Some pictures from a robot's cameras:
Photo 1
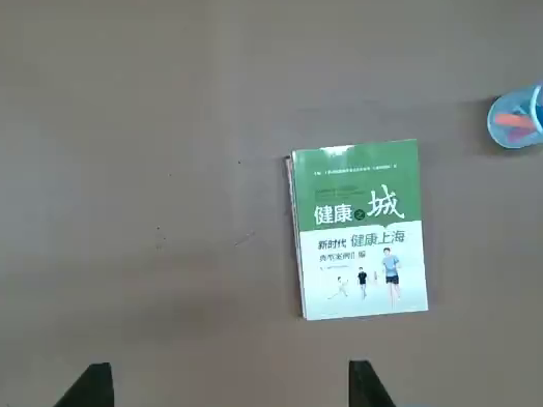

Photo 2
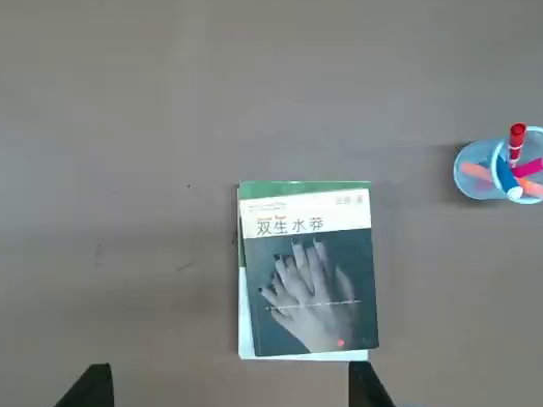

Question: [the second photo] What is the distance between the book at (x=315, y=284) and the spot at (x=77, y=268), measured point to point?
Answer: 34.0 centimetres.

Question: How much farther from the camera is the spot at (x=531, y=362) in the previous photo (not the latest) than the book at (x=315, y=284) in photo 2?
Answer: 9.6 centimetres.

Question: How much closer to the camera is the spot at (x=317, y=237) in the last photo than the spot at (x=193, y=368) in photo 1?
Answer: 7.8 centimetres.

